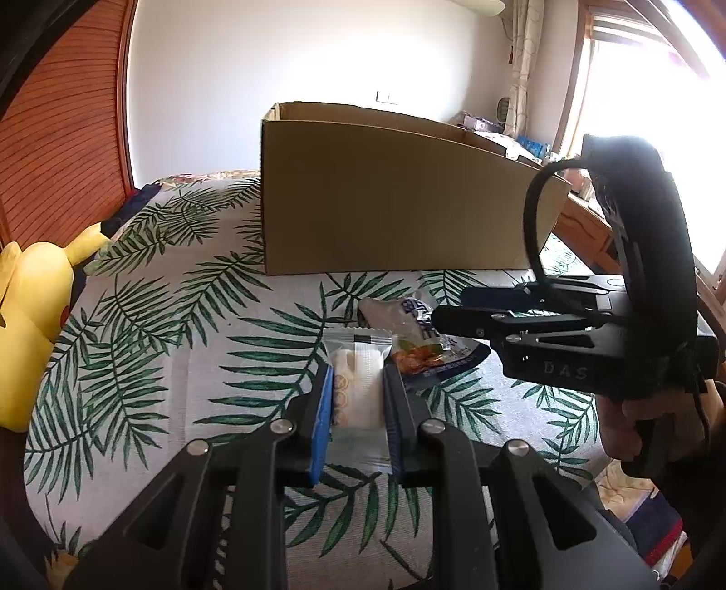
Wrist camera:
Query: Checking: how far is the pouch located at (421,341) from pixel (284,178)? [meters] Reply in plain English.
Result: In the real scene, the pouch located at (421,341) and pixel (284,178) are separated by 0.134 m, point to point.
Query: Say whether the palm-leaf printed bedspread located at (181,327) is located less than 0.09 m from the camera that shot this. Return a boolean.
Result: false
Query: What is the Euclidean distance between pixel (256,114) and the palm-leaf printed bedspread located at (181,327)? [meters] Reply in plain English.
Result: As the crow flies, pixel (256,114) to the palm-leaf printed bedspread located at (181,327) is 1.931 m.
Query: What distance is there between pixel (354,94) and pixel (194,322)? [meters] Reply in plain English.
Result: The estimated distance from pixel (194,322) to pixel (354,94) is 2.013 m.
Query: Distance of pixel (284,178) from the lens? [meters] Reply in plain English.
Result: Relative to the camera, pixel (284,178) sits at a depth of 0.160 m.
Query: Say which is more distant from the camera: pixel (194,322) or pixel (377,76). Reply in plain English.
Result: Between pixel (194,322) and pixel (377,76), the more distant from the lens is pixel (377,76).
Query: Check whether the distance from the camera to the pouch located at (421,341) is below 0.1 m. Return a boolean.
Result: false
Query: Tell me if pixel (354,94) is nearer to the camera than 2.2 m. Return a boolean.
Result: true
